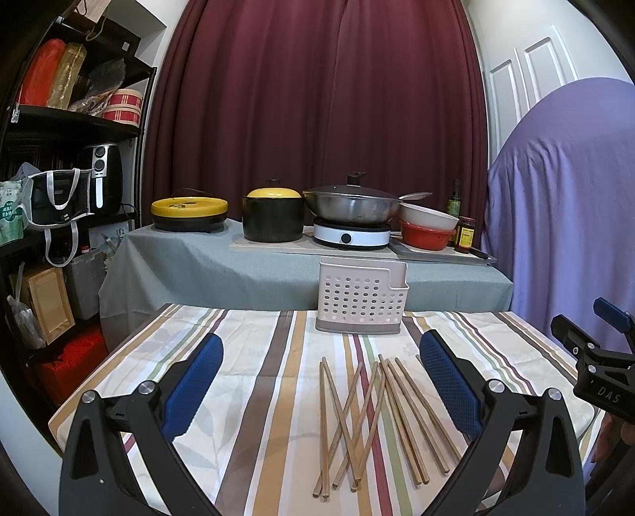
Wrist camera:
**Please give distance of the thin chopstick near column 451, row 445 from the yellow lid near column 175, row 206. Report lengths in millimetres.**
906 mm

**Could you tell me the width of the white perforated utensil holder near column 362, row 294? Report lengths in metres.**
0.179 m

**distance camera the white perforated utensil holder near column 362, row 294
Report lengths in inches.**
18.6 in

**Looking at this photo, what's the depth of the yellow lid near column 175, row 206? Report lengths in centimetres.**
68.3 cm

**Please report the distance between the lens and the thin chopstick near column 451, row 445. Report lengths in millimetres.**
213 mm

